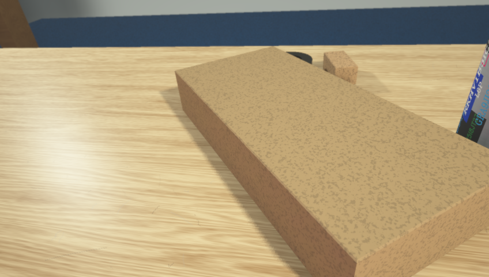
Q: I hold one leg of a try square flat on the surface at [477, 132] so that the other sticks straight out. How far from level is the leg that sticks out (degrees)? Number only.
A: 0
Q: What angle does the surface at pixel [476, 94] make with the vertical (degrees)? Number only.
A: 0
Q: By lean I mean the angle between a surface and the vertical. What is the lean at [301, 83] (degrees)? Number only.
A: 90
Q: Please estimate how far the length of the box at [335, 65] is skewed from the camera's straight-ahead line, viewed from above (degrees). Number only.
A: 1
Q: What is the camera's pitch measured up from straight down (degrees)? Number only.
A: 56
